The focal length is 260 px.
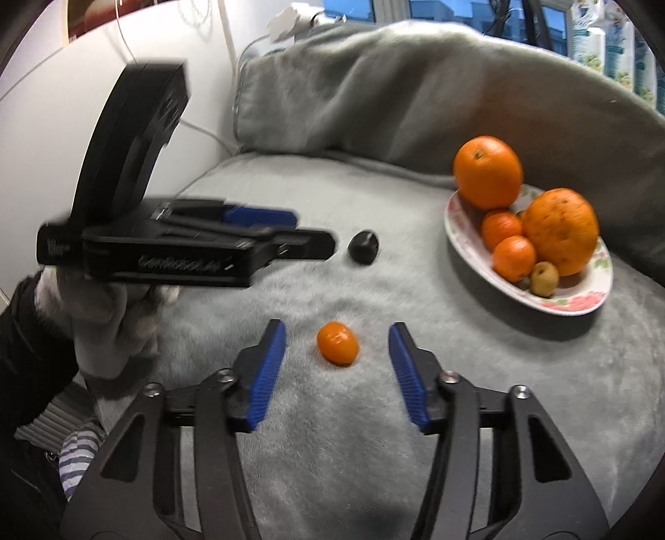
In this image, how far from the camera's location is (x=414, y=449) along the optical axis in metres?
0.106

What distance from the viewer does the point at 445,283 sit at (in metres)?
0.187

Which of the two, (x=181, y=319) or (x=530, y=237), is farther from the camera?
(x=181, y=319)

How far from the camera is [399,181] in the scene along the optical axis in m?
0.308

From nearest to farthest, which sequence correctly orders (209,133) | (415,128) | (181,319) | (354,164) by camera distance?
(181,319) → (415,128) → (354,164) → (209,133)

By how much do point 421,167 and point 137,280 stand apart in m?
0.326

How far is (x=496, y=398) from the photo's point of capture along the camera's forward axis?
0.216 feet

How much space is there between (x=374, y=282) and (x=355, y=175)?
18.5 cm

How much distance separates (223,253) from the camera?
92 mm

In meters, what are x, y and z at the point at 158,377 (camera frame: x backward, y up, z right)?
(-0.151, -0.091, -0.139)

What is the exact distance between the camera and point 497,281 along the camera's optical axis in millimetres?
150

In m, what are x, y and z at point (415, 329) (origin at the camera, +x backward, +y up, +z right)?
(-0.164, -0.046, 0.055)

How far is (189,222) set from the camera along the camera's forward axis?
10.2 centimetres

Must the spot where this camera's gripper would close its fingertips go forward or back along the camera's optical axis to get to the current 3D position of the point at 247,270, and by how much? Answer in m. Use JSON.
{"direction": "back", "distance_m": 0.031}

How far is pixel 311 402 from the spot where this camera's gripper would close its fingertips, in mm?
50

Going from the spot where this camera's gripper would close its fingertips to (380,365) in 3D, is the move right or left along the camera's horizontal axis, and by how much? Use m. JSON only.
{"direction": "right", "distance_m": 0.028}

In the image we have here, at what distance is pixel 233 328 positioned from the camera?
18.2 centimetres

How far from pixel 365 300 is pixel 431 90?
24.1 centimetres

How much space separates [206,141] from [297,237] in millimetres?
422

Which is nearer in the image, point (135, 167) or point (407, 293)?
point (135, 167)

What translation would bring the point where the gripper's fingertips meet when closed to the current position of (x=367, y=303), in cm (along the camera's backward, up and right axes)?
(-5.8, 0.6, 2.3)

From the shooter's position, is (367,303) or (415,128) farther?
(415,128)

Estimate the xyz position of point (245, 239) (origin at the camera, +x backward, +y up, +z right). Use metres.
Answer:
(-0.105, 0.010, -0.038)

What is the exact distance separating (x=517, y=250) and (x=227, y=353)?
0.741 ft

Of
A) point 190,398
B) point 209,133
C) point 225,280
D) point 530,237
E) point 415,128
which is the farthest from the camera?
point 209,133

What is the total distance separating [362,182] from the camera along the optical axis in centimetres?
31.5
